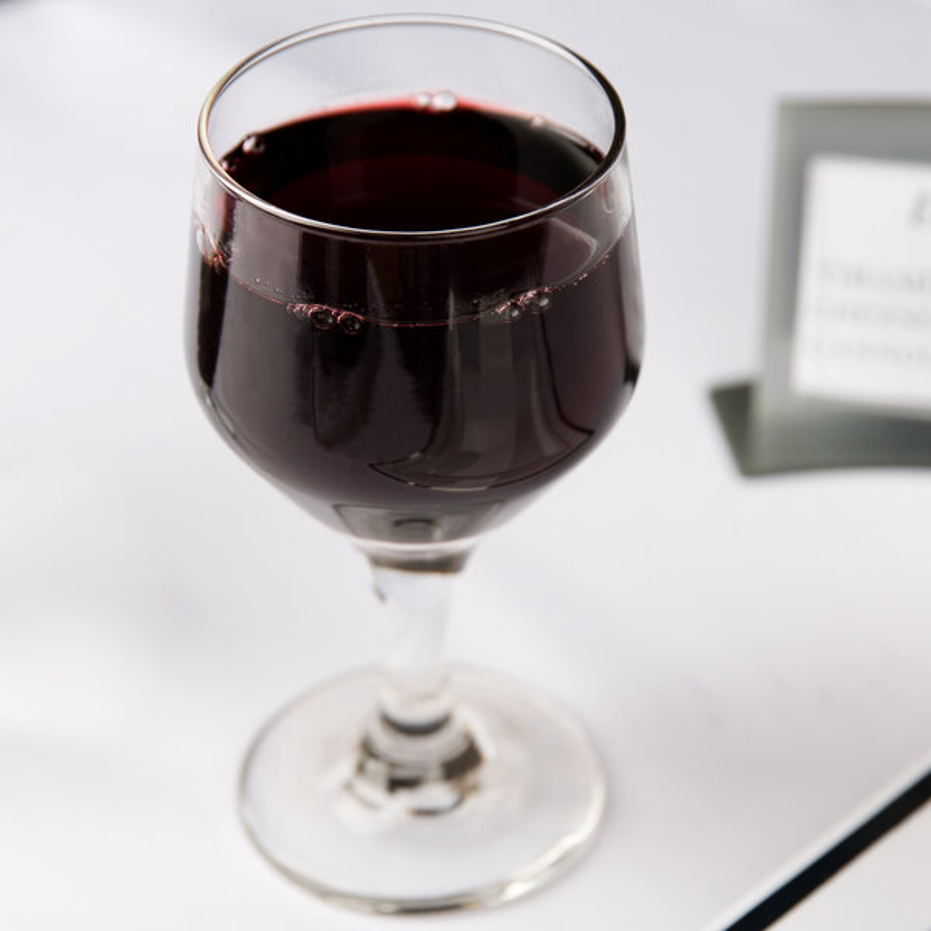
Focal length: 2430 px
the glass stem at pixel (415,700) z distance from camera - 44.3 centimeters.
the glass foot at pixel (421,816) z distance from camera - 43.7 centimeters.
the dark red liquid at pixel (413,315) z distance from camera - 35.2 centimeters.
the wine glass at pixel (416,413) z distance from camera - 35.9 centimeters.
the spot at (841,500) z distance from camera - 49.0 centimeters.
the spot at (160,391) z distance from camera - 51.8 centimeters.
